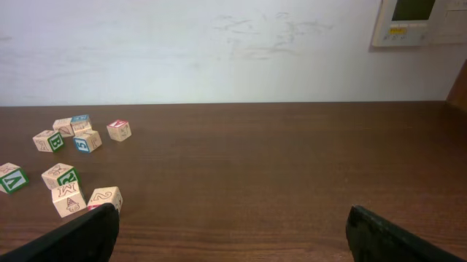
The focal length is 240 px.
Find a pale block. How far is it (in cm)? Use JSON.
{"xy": [68, 200], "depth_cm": 30.4}
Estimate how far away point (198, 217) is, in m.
0.307
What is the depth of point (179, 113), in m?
0.590
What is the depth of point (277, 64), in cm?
58.6
